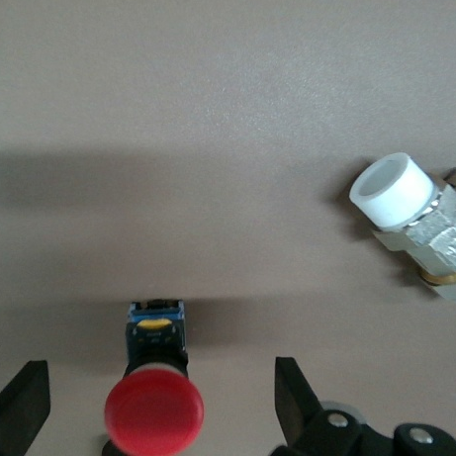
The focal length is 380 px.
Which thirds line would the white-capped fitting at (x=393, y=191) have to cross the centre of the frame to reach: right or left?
Left.
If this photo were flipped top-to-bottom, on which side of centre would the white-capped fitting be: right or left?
Right.
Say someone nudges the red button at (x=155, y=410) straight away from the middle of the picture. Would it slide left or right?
Left.
